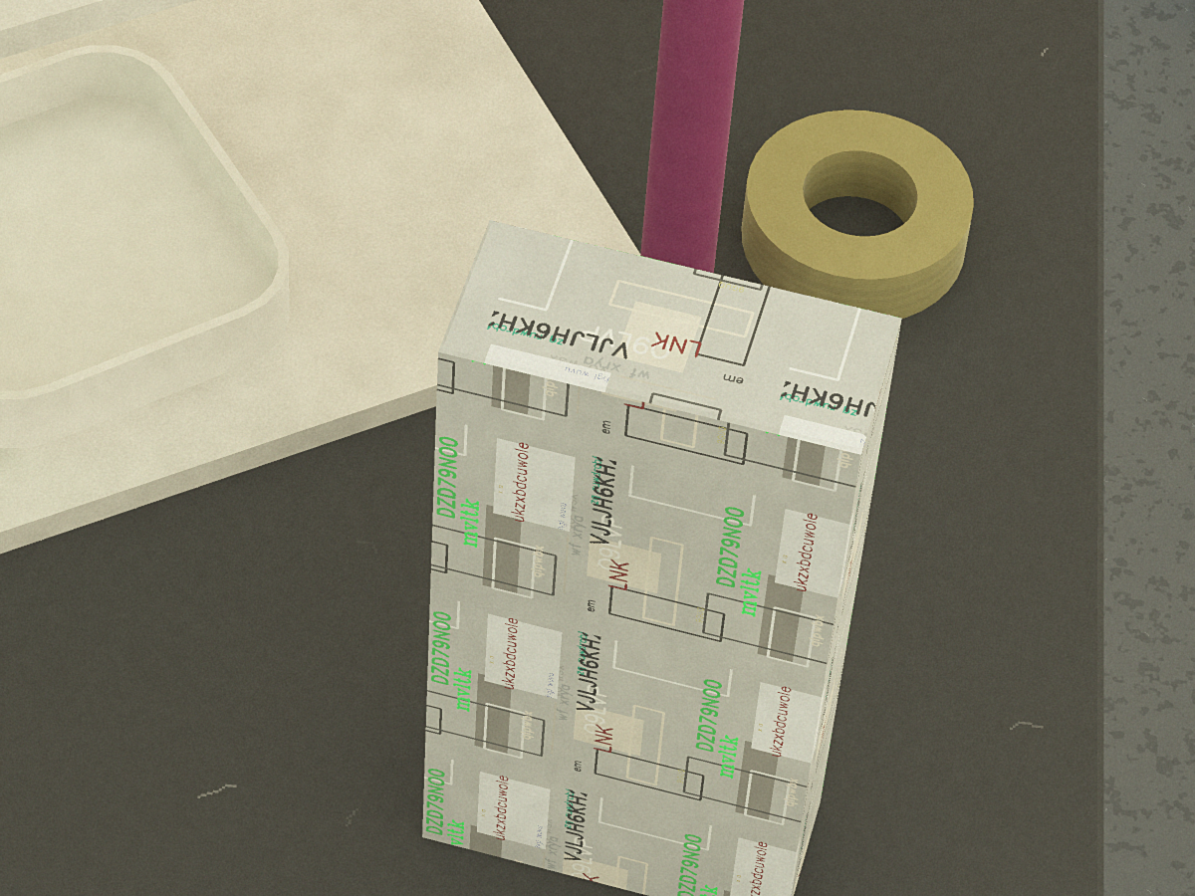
How far into the scene is the box located at 643,563, counting from the camera? No need to be exact.
91 cm.
What's the z-distance of the spot at pixel 634,378 from the camera? No need to be exact.
87 cm.
I'd like the distance from the camera to the spot at pixel 530,770. No need to be exact.
98 cm.
The spot at pixel 141,99 is less than 200 cm from camera, true? True or false?
True.
Next: the spot at pixel 1137,692 or the spot at pixel 194,334, which is closer to the camera?
The spot at pixel 194,334.
Estimate how far from the lens the spot at pixel 132,310 is. No need to be exact.
111 cm.
How far away does the spot at pixel 564,69 sit from the point where this was shot? No need to be exact.
119 cm.
